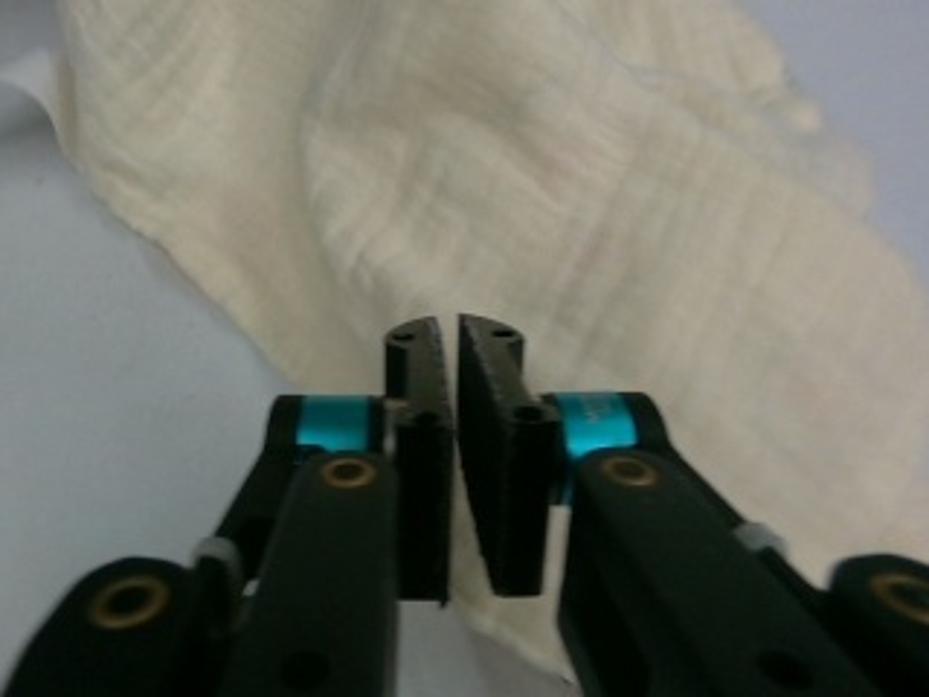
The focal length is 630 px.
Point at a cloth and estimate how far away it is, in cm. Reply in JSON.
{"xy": [582, 216], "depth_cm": 16.2}
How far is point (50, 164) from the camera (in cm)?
20.2
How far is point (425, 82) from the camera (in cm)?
17.8
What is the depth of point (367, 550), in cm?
5.7
